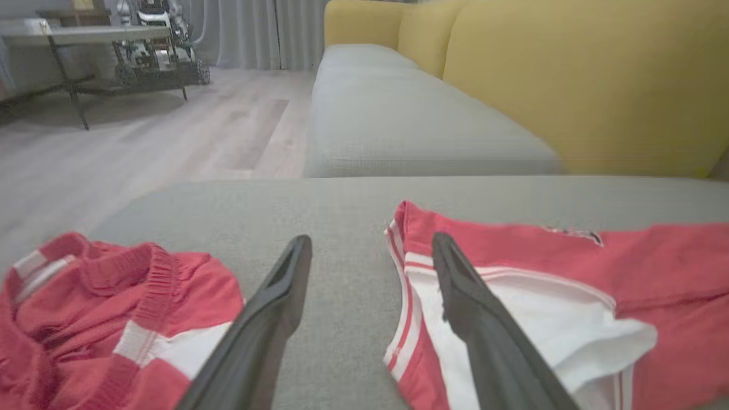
Operator: Please identify which of the garment @ (595,273) and the table @ (63,36) is nearest the camera.
Robot: The garment
Operator: Determine whether the spot at pixel (446,127) is positioned farther from the camera than the spot at pixel (67,341). True or false?
Robot: True
Operator: What distance is there between the spot at pixel (656,283) and the garment @ (595,273)? Report lengths in centimeters.
Robot: 5.6 cm
Operator: Estimate how far from the lens the spot at pixel (510,115) is. Report lengths in centimeters.
Robot: 92.1 cm
Operator: Could you work out the distance between the table @ (63,36) and the spot at pixel (595,0)? Report lengths in centimeters.
Robot: 211.8 cm
Operator: More than 30 cm between the camera and the spot at pixel (424,126)? True or false?
Robot: True
Operator: Does the gap between the lens and the spot at pixel (595,0) exceed 40 cm? True or false?
Robot: True
Operator: Camera distance of the spot at pixel (656,283)? Report lengths in centimeters.
Robot: 23.4 cm
